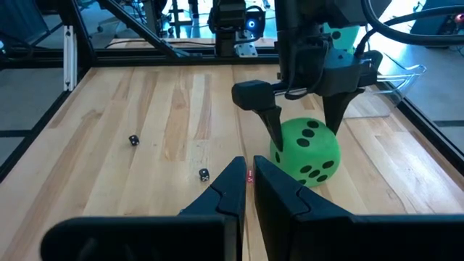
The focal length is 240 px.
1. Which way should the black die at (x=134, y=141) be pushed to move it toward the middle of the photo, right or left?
right
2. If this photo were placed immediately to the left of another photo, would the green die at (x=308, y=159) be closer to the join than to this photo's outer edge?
yes
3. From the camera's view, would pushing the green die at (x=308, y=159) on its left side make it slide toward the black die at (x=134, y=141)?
no
